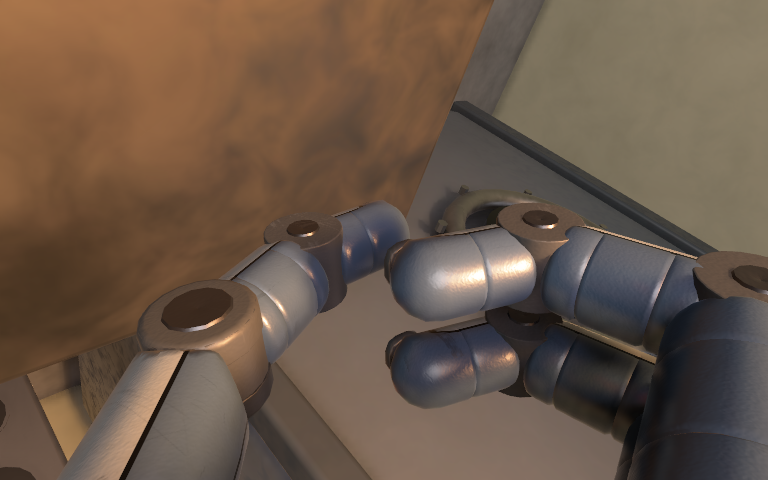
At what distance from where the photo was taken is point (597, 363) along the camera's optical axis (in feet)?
0.290

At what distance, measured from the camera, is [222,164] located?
0.283m

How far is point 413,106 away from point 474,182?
0.847 metres

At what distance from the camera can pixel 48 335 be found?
0.269 meters

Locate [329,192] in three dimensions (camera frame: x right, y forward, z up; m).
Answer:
(-0.043, 0.373, 0.038)

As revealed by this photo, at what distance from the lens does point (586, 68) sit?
6.322 ft

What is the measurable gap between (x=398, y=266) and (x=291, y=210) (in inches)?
11.05

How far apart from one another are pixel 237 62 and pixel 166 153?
0.062 m

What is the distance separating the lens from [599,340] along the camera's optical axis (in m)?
0.093

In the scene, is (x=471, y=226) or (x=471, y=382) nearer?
(x=471, y=382)

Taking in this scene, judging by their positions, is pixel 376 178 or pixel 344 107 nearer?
pixel 344 107

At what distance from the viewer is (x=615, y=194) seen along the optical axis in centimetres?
137.9

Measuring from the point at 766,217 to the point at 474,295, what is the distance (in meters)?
2.053

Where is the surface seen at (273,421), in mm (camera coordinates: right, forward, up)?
(-118, 501, -193)

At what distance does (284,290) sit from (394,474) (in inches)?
19.38

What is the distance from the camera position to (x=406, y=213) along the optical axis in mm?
486

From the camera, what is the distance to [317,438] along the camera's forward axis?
49.6 centimetres

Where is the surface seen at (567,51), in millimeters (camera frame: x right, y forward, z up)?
(764, 1961, 784)

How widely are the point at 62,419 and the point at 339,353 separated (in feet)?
3.839

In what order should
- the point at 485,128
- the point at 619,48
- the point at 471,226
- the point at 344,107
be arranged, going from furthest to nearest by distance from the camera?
the point at 619,48 → the point at 485,128 → the point at 471,226 → the point at 344,107

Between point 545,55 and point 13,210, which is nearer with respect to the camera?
point 13,210

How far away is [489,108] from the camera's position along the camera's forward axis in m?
2.204

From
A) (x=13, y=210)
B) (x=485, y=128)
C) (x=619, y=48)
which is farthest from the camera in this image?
(x=619, y=48)
